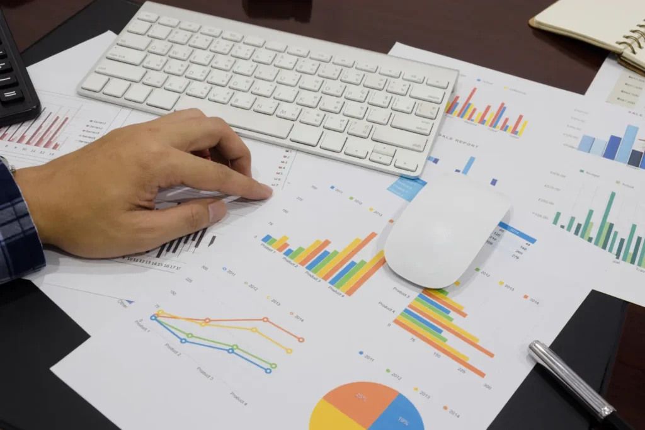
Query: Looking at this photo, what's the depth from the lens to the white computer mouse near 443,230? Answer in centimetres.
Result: 58.0 cm.
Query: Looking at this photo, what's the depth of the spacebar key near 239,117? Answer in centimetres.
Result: 68.4 cm.
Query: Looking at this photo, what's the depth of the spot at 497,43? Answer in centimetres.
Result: 78.3 cm.
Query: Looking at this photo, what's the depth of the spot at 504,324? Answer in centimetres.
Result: 56.8 cm.
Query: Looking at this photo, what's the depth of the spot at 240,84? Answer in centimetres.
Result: 70.2 cm.
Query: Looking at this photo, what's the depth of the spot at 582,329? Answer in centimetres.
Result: 57.0 cm.
